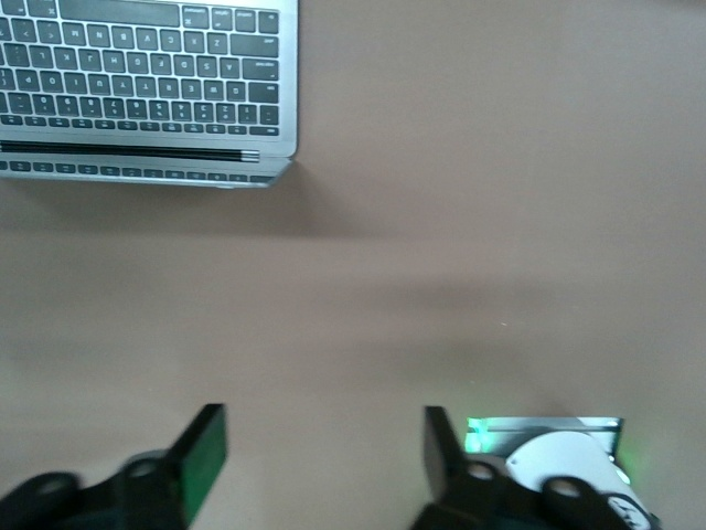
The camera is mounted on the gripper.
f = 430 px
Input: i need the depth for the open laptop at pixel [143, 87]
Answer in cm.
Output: The camera depth at the open laptop at pixel [143, 87] is 36.4 centimetres.
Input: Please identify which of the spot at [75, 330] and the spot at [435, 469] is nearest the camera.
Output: In the comparison between the spot at [75, 330] and the spot at [435, 469], the closer to the camera is the spot at [435, 469].
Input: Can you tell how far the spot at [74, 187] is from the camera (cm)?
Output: From the viewpoint of this photo, the spot at [74, 187] is 38.9 centimetres away.
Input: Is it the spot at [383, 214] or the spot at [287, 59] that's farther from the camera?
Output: As for the spot at [383, 214] and the spot at [287, 59], the farther away is the spot at [383, 214].
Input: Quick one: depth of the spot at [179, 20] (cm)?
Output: Measured from the camera, the spot at [179, 20] is 35.1 centimetres away.
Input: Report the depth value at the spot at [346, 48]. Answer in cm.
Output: The spot at [346, 48] sits 37.5 centimetres from the camera.
